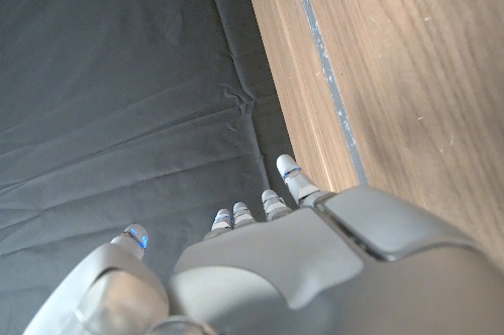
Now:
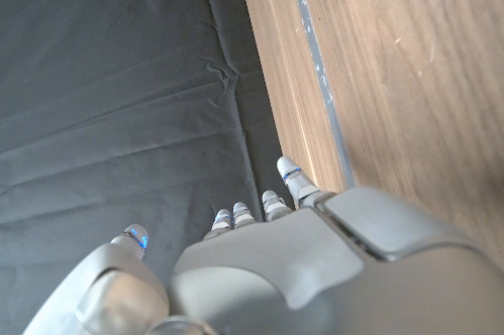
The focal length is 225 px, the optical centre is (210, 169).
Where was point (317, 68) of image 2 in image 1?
[338, 109]
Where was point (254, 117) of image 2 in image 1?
[270, 140]
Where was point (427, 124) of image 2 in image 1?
[447, 186]
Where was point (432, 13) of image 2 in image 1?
[449, 102]
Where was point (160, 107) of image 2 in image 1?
[181, 132]
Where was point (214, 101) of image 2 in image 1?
[232, 126]
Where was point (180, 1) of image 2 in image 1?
[196, 32]
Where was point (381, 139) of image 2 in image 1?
[404, 186]
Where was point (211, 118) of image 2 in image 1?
[230, 142]
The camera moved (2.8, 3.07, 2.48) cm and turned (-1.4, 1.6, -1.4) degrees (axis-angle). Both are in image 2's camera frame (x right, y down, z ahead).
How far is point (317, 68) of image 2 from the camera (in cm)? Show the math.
In image 1: (338, 109)
Lens distortion: small, but non-square pixels can throw off triangulation
Depth by eye ≈ 22.8 cm
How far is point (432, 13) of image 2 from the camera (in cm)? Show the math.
In image 1: (449, 102)
Lens distortion: small, but non-square pixels can throw off triangulation
Depth by eye ≈ 10.0 cm
